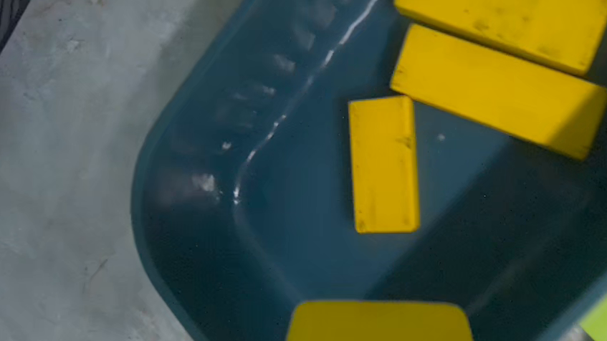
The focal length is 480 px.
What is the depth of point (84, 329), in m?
0.291
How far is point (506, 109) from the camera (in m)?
0.211
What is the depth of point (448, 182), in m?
0.230
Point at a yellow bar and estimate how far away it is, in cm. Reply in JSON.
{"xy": [379, 118], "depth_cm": 22.1}
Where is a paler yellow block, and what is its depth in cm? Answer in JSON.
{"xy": [522, 13], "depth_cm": 20.9}
